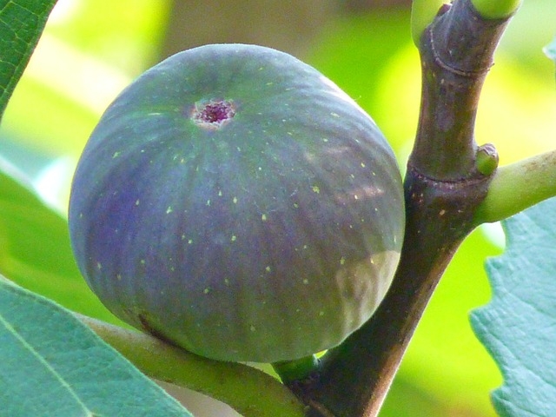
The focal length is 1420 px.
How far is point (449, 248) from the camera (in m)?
0.209
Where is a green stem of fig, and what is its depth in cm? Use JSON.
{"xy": [296, 369], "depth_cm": 21.5}
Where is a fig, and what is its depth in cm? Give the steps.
Position in the image: (238, 206)
Endpoints: (84, 151), (397, 261)
Size in the image = sqrt((397 - 84)^2 + (261 - 151)^2) = 332 px
True size: about 4.5 cm
Distance from the camera = focal length * true size / size in the image = 1420 * 4.5 / 332 = 19.2 cm
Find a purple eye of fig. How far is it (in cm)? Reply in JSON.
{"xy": [213, 113], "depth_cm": 19.9}
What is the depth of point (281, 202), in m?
0.187
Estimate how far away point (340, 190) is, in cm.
19.0
